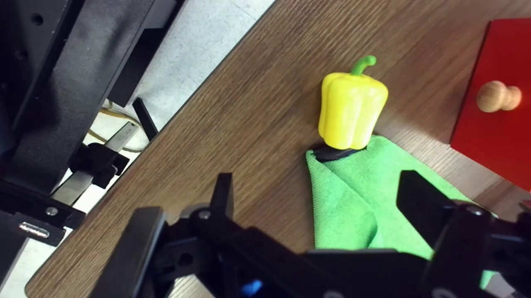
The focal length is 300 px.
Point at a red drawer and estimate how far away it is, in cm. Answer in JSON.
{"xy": [504, 132], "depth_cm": 23.0}
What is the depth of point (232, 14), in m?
0.862
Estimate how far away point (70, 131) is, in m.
0.246
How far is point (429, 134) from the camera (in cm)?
28.4
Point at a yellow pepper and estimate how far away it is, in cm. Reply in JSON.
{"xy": [353, 109], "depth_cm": 23.4}
